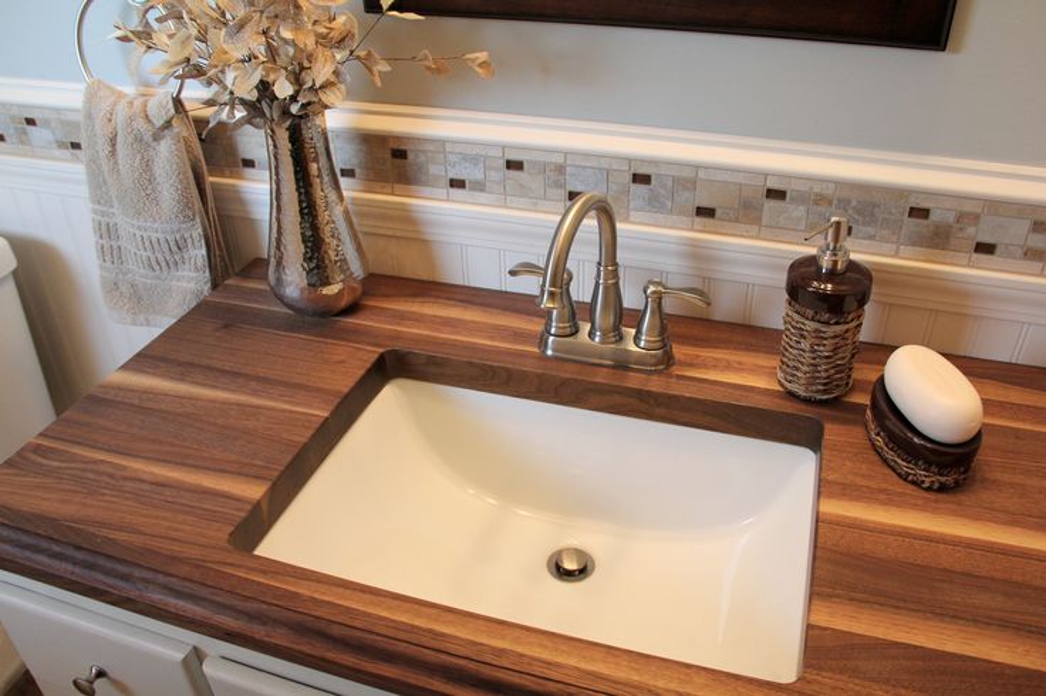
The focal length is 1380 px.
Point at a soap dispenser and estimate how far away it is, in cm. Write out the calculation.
Position in the image: (823, 318)
Edges: (810, 399), (839, 218)
Apparent size = √((839 - 810)² + (399 - 218)²) = 183 px
Actual size ≈ 18.5 cm
Depth = focal length · actual size / apparent size = 1380 · 18.5 / 183 = 139.5 cm
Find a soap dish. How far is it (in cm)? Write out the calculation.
Position in the image: (915, 446)
Edges: (866, 411), (964, 482)
Apparent size = √((964 - 866)² + (482 - 411)²) = 121 px
Actual size ≈ 11.6 cm
Depth = focal length · actual size / apparent size = 1380 · 11.6 / 121 = 132.3 cm
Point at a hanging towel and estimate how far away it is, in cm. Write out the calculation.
Position in the image: (149, 205)
Edges: (115, 88), (169, 318)
Apparent size = √((169 - 115)² + (318 - 88)²) = 236 px
Actual size ≈ 28.4 cm
Depth = focal length · actual size / apparent size = 1380 · 28.4 / 236 = 166.1 cm
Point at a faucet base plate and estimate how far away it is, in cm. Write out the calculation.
Position in the image: (604, 351)
Edges: (539, 343), (671, 358)
Apparent size = √((671 - 539)² + (358 - 343)²) = 133 px
Actual size ≈ 14.5 cm
Depth = focal length · actual size / apparent size = 1380 · 14.5 / 133 = 150.5 cm
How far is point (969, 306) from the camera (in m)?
1.466
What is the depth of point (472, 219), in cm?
160.8
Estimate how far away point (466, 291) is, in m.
1.662
